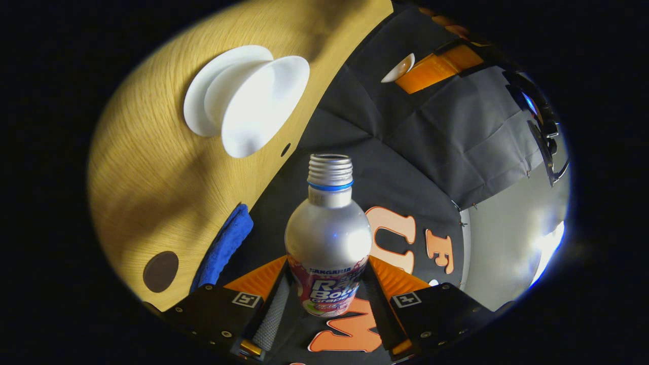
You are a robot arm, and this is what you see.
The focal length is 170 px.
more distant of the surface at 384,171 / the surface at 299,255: the surface at 384,171
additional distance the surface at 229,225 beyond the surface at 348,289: 6.1 inches
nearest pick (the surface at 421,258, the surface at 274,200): the surface at 274,200
